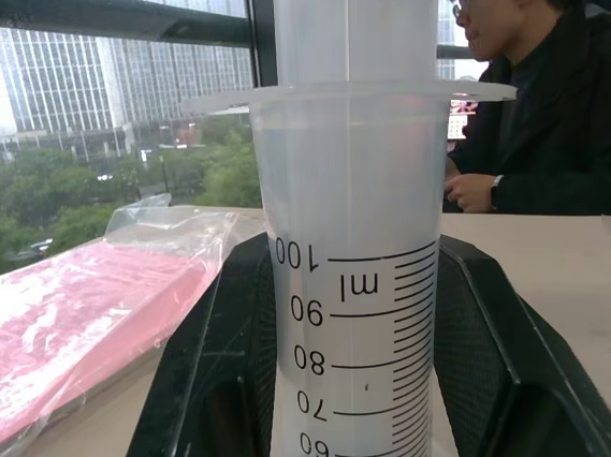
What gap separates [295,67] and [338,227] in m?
0.030

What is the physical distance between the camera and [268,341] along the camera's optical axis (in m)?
0.078

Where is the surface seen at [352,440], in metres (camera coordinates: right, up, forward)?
(0.009, -0.042, 0.084)

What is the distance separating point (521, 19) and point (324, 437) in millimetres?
974

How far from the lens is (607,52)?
763 millimetres

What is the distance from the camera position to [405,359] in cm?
8.0

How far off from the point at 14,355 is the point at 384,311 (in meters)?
0.318

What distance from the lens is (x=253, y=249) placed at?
0.088 metres

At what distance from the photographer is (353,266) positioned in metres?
0.073

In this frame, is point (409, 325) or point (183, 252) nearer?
point (409, 325)

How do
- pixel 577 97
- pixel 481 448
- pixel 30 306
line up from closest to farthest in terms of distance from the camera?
1. pixel 481 448
2. pixel 30 306
3. pixel 577 97

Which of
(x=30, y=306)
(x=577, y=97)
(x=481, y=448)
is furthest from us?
(x=577, y=97)

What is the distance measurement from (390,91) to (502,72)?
37.53 inches

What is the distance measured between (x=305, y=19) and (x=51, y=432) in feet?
0.976

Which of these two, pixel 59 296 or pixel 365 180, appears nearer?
pixel 365 180

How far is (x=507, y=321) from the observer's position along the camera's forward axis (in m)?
0.064

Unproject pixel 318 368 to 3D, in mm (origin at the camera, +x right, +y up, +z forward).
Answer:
(2, -26, 80)

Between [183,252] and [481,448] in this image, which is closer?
[481,448]

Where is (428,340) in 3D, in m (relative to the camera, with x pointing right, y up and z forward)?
(0.024, -0.022, 0.083)

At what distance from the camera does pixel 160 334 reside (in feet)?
1.073

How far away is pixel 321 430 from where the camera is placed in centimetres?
8.5

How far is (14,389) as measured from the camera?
0.869ft
